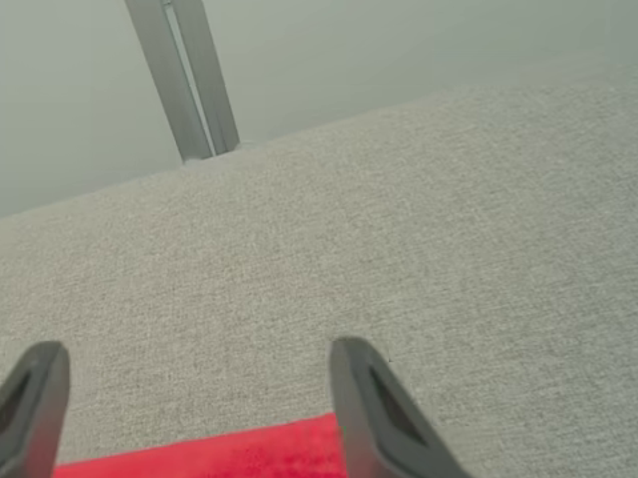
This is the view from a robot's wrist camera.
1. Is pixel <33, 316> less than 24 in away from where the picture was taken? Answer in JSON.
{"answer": true}
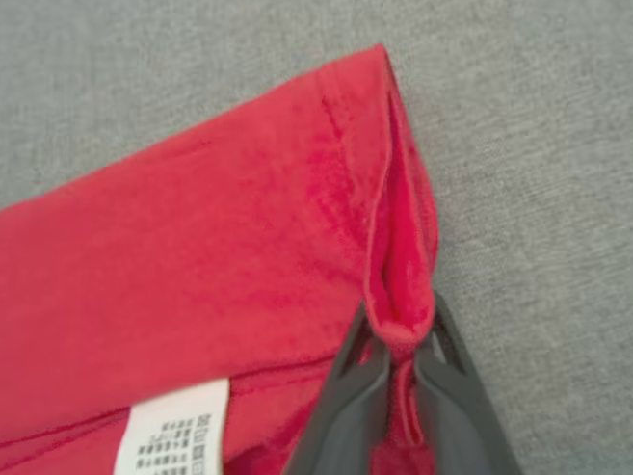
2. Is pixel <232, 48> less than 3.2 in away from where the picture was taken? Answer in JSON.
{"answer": false}
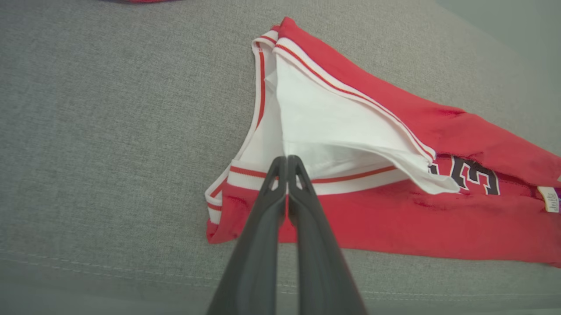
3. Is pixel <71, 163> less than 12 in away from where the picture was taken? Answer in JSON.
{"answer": true}
